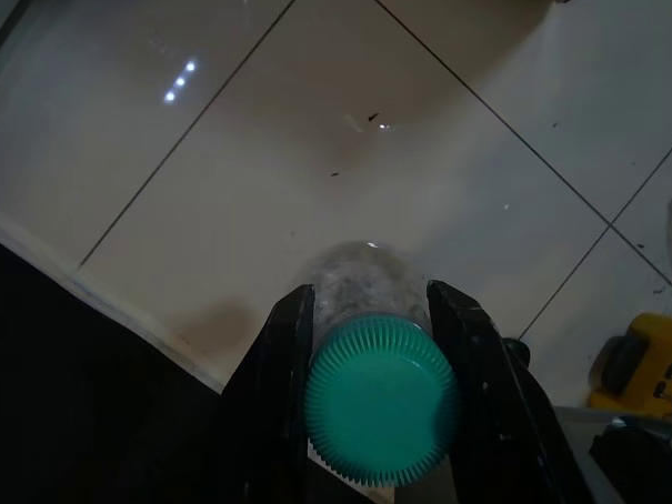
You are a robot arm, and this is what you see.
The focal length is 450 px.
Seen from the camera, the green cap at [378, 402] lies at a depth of 7.6 cm.
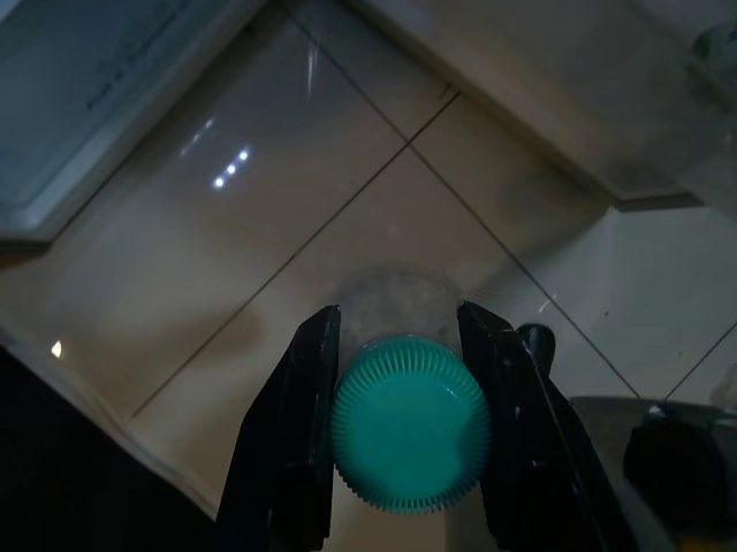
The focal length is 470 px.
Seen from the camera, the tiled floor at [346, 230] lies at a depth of 65.7 cm.
